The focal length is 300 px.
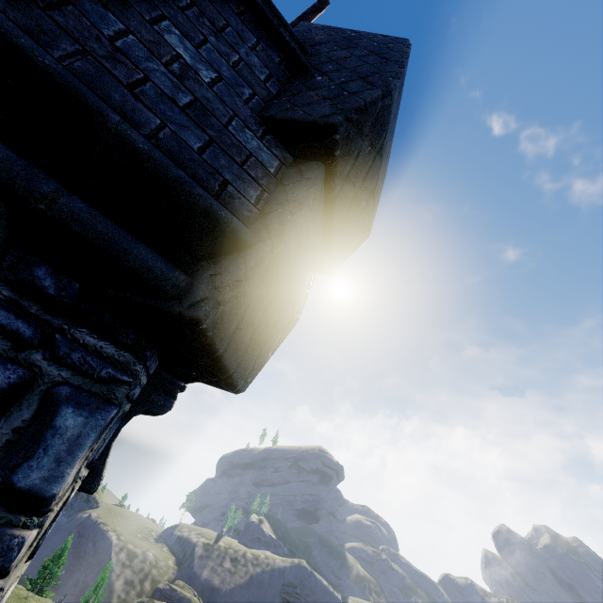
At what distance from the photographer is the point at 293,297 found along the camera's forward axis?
2.00m

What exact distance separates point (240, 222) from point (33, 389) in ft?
3.77

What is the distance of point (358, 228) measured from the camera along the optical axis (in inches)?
110

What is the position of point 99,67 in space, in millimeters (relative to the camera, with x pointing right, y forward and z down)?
(-876, 1307, -1015)

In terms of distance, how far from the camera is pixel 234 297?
1.40m

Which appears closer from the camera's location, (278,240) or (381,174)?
(278,240)

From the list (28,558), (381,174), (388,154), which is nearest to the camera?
(28,558)

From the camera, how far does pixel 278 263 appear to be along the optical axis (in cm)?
162

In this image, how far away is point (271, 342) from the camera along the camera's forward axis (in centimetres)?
202

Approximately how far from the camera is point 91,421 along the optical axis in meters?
1.43

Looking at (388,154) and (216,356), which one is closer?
(216,356)

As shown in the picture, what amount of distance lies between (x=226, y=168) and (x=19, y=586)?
61585mm

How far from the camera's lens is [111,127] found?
122 centimetres

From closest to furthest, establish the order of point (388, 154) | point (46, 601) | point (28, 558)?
point (28, 558), point (388, 154), point (46, 601)

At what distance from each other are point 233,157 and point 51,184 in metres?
0.85

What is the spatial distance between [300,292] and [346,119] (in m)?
1.12

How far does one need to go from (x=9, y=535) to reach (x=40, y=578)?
68591mm

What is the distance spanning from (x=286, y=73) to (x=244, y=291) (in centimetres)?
182

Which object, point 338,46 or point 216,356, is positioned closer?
point 216,356

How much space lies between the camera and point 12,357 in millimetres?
1247

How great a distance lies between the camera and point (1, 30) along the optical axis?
3.44 feet

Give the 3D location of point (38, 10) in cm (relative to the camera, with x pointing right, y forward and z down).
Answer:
(-105, 120, -116)

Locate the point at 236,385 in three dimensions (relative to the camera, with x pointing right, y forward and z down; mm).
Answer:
(-406, 1869, 523)
